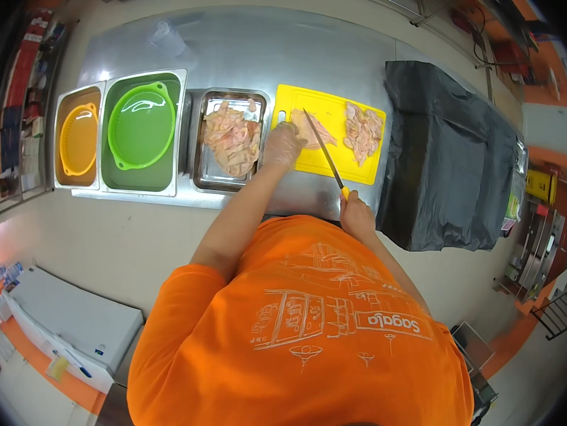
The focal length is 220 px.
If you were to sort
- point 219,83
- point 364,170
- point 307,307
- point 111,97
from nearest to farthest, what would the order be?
point 307,307 → point 111,97 → point 219,83 → point 364,170

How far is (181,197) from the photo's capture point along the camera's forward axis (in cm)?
61.1

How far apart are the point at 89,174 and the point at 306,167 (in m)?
0.660

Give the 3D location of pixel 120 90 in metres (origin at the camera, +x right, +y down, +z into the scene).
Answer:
(-0.453, -0.348, 0.408)

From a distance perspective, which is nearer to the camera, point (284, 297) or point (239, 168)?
point (284, 297)

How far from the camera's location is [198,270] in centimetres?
31.6

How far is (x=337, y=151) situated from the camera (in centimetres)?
60.7

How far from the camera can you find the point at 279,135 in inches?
20.28

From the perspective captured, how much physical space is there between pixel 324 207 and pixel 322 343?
0.538 metres

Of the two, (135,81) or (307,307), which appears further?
(135,81)

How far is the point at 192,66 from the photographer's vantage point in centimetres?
51.8

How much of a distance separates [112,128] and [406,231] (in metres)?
0.907

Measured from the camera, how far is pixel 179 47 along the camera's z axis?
456 millimetres

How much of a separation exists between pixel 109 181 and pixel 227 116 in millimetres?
406

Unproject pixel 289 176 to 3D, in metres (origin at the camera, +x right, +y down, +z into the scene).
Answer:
(0.019, -0.108, 0.648)

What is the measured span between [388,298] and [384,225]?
0.495 metres

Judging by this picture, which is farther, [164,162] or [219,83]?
[219,83]

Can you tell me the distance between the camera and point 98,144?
41.1 cm

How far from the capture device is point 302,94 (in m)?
0.555

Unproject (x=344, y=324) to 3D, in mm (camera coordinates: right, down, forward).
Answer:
(69, 123, 213)

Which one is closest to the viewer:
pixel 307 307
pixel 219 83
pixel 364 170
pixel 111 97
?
pixel 307 307

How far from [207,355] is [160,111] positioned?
0.549 metres

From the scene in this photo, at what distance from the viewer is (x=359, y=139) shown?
588mm
